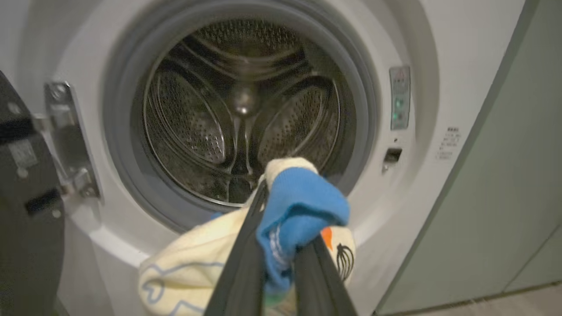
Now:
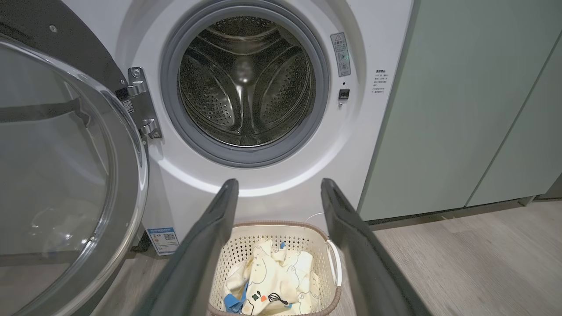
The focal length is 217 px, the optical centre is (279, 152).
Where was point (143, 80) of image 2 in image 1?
[70, 106]
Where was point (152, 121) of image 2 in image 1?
[82, 172]
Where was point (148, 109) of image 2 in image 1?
[78, 153]
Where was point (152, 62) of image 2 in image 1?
[90, 77]
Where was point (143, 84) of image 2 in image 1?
[70, 113]
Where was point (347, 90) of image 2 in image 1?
[398, 150]
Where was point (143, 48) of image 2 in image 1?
[76, 52]
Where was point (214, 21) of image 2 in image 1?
[205, 21]
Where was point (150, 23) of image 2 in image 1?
[91, 11]
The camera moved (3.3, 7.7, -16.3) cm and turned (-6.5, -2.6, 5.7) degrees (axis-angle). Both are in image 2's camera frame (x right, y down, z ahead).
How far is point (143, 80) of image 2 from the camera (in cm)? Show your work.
Same point in image 1: (70, 106)
Lens distortion: too large to triangulate
Depth by eye: about 38.2 cm
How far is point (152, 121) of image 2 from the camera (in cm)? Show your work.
Same point in image 1: (82, 172)
Lens distortion: too large to triangulate
Depth by eye: about 41.7 cm
